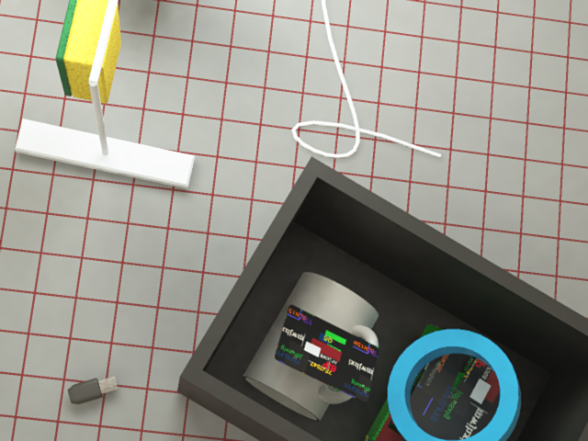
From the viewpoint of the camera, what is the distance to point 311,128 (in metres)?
1.099

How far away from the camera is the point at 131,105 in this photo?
108.5 cm

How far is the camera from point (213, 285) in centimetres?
105.7

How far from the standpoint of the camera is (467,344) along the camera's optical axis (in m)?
0.932

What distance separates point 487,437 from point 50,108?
19.51 inches

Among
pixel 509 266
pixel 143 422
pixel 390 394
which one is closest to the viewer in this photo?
pixel 390 394

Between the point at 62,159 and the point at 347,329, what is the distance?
0.998ft

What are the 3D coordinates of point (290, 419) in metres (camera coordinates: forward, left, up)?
(1.036, 0.003, -0.177)

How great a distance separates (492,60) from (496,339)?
0.275 meters

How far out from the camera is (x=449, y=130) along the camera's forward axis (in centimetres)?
111.4

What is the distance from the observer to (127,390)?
1029 millimetres

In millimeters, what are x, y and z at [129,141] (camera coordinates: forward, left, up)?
(1077, 153, 74)

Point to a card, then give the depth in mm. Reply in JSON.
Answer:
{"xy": [327, 353], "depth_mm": 940}

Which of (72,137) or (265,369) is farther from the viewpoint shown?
(72,137)

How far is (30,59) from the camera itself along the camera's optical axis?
108.3 centimetres

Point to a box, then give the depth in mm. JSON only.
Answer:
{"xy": [457, 407], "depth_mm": 962}

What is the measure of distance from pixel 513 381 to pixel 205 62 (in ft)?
1.383

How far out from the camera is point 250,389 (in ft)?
3.405

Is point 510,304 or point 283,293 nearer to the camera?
point 510,304
